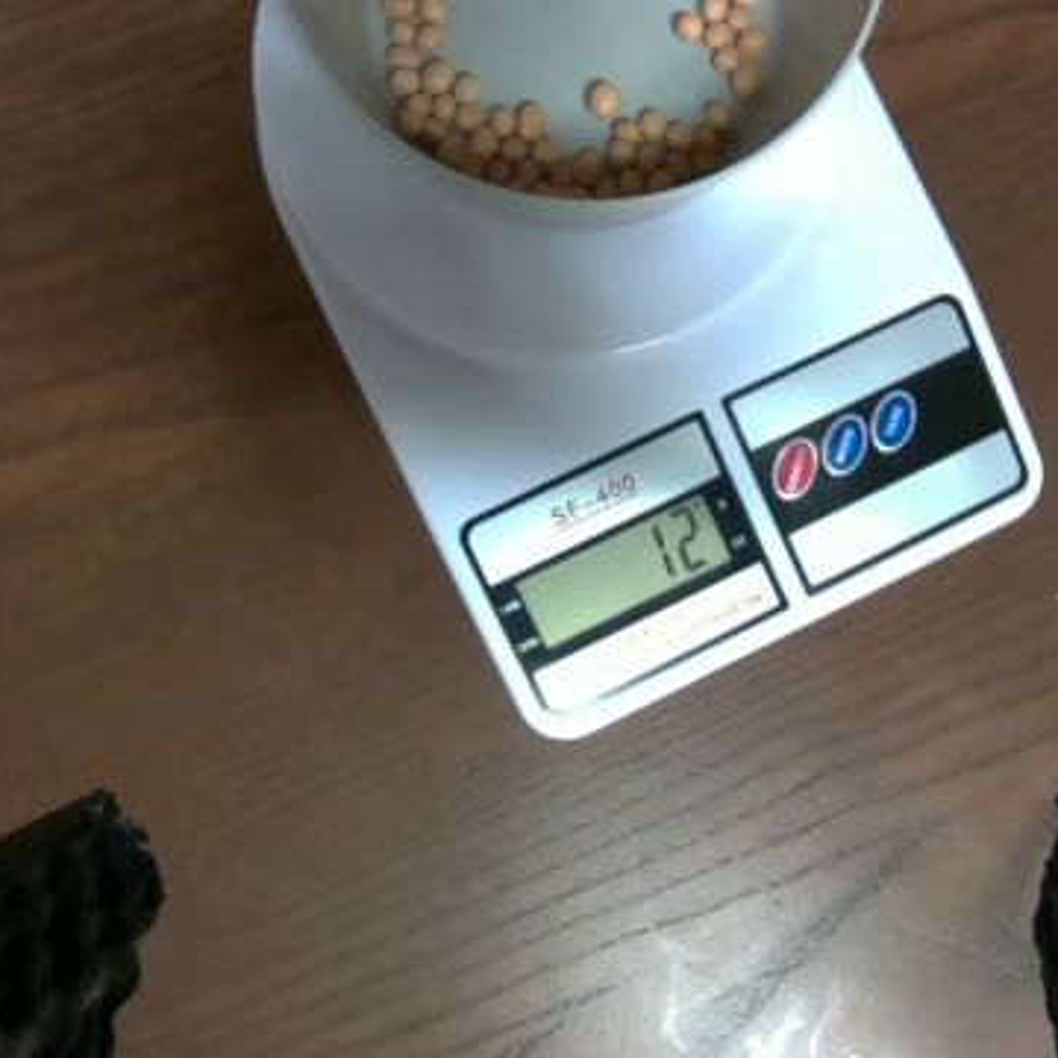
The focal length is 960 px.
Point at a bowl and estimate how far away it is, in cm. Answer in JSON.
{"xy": [542, 45], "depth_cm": 22.1}
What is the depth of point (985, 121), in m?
0.271
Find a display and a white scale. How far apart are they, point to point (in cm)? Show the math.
Display: pixel (665, 553), depth ≈ 24.1 cm
White scale: pixel (692, 395), depth ≈ 23.9 cm
Gap in the image plane ≈ 4.0 cm
Depth gap = 24.1 - 23.9 = 0.2 cm
Straight-line distance = sqrt(gap in the image plane^2 + depth gap^2) = sqrt(4.0^2 + 0.2^2) = 4.0 cm
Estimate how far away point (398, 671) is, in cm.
25.3
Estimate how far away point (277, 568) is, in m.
0.252
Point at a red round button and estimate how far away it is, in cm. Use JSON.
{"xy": [794, 465], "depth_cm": 24.4}
